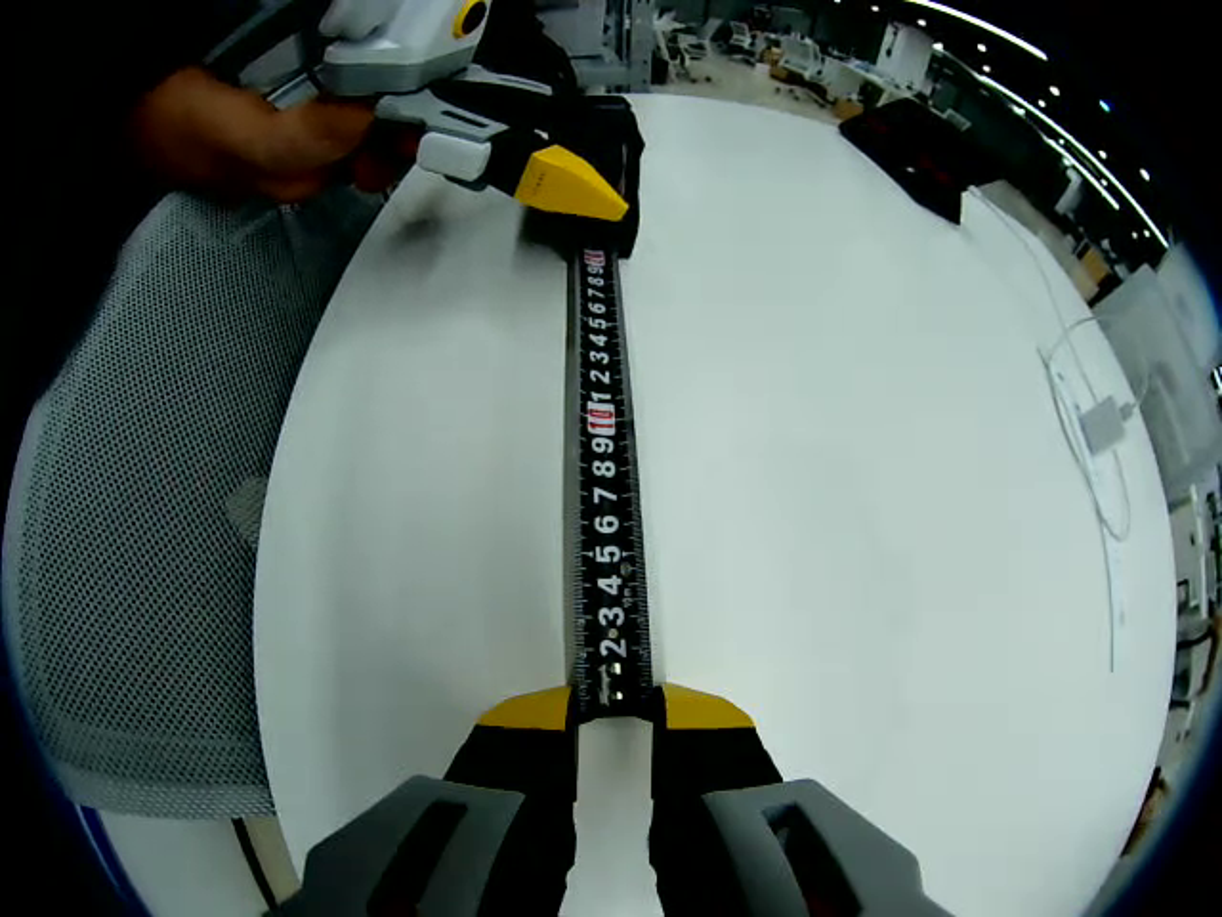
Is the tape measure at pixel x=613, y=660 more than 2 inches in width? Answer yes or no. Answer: no
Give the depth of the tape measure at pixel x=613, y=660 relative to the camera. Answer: Measured from the camera, the tape measure at pixel x=613, y=660 is 10.8 centimetres away.
